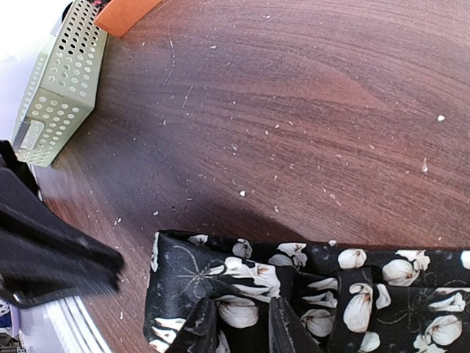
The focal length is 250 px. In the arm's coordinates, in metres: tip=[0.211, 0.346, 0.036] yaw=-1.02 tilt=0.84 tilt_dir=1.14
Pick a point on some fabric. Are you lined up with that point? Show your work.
Fabric: pixel (224, 296)
Going straight down, the gripper lands at: (242, 309)
Gap right in the picture ≈ -0.004 m
Gap up in the picture ≈ 0.007 m
Picture right, in the arm's axes = (cos(yaw), sin(yaw)) = (cos(-1.02), sin(-1.02)) = (0.523, -0.852)
Picture up, in the arm's axes = (-sin(yaw), cos(yaw)) = (0.852, 0.523)
Move = gap right × picture right + gap up × picture up = -0.004 × (0.523, -0.852) + 0.007 × (0.852, 0.523) = (0.004, 0.007) m
New position = tip + move = (0.211, 0.346) + (0.004, 0.007) = (0.215, 0.353) m
Distance to move = √(0.004² + 0.007²) = 0.008 m
Lined up (within 0.02 m)? 0.008 < 0.02, so yes
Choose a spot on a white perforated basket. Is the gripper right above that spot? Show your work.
White perforated basket: pixel (59, 97)
Going straight down, the gripper lands at: (242, 309)
Gap right in the picture ≈ -0.224 m
Gap up in the picture ≈ 0.178 m
Picture right, in the arm's axes = (cos(yaw), sin(yaw)) = (cos(-1.02), sin(-1.02)) = (0.523, -0.852)
Picture up, in the arm's axes = (-sin(yaw), cos(yaw)) = (0.852, 0.523)
Move = gap right × picture right + gap up × picture up = -0.224 × (0.523, -0.852) + 0.178 × (0.852, 0.523) = (0.035, 0.284) m
New position = tip + move = (0.211, 0.346) + (0.035, 0.284) = (0.246, 0.630) m
Distance to move = √(0.035² + 0.284²) = 0.286 m
Lined up (within 0.02 m)? 0.286 ≥ 0.02, so no
